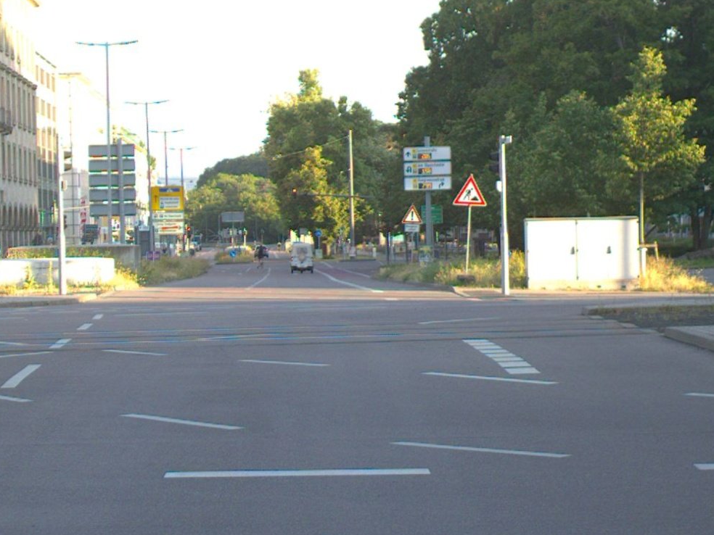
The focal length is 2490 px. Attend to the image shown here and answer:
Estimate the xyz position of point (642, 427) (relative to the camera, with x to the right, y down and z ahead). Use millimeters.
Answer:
(1876, 1043, 16429)

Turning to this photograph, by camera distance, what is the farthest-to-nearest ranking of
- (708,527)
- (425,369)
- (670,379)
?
(425,369), (670,379), (708,527)

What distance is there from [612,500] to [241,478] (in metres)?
2.18

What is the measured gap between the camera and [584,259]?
60682 millimetres

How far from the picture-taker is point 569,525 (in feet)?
38.5

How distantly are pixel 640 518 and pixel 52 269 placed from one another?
155ft

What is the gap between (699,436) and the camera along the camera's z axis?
1581 centimetres

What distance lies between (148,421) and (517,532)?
252 inches

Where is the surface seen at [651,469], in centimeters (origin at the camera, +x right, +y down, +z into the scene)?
(165, 112, 1399)

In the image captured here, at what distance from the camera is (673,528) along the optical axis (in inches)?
449

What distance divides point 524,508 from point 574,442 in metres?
3.16

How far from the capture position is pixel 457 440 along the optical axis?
1562 cm

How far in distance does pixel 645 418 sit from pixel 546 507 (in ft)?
15.3

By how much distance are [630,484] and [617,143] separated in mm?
60536

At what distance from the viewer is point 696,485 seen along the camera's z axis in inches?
523

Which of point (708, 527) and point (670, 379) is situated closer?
point (708, 527)

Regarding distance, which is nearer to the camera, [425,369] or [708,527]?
[708,527]

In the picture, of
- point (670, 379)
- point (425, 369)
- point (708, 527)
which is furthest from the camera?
point (425, 369)

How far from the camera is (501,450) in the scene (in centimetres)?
1508

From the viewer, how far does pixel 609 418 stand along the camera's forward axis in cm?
1698

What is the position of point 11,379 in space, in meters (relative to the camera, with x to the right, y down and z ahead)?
(-2.94, 0.95, 21.13)

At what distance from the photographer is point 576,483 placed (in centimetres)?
1338
